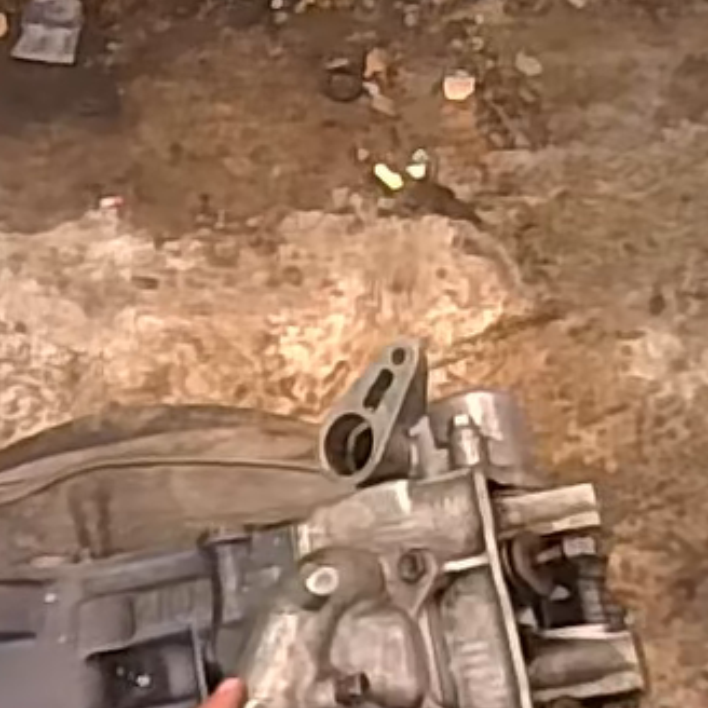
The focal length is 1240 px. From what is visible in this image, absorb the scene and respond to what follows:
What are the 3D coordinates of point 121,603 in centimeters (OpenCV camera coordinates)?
(-11.5, 12.2, 61.6)

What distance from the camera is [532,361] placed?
146.9cm

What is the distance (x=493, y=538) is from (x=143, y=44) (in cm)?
115.0

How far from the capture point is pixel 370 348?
57.07 inches

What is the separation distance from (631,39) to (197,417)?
92.5cm

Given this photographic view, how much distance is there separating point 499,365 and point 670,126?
0.368 m

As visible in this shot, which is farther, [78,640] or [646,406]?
[646,406]

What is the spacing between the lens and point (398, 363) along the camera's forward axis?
60.7 centimetres

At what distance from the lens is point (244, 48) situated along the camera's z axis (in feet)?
5.136

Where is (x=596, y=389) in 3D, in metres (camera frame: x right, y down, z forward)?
(0.274, 0.038, 1.457)

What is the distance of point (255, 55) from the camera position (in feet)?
5.127

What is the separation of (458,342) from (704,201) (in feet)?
1.112

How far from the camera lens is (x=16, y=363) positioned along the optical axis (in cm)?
142.1

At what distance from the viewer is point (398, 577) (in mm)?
559

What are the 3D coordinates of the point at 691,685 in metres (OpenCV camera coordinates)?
(0.345, 0.339, 1.360)

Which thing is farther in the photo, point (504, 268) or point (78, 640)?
point (504, 268)

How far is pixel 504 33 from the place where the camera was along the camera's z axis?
157.6 cm

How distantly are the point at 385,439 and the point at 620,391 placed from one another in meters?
0.900

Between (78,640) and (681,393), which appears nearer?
(78,640)

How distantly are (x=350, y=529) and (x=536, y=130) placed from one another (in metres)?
1.037

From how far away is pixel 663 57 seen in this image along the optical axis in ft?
5.111
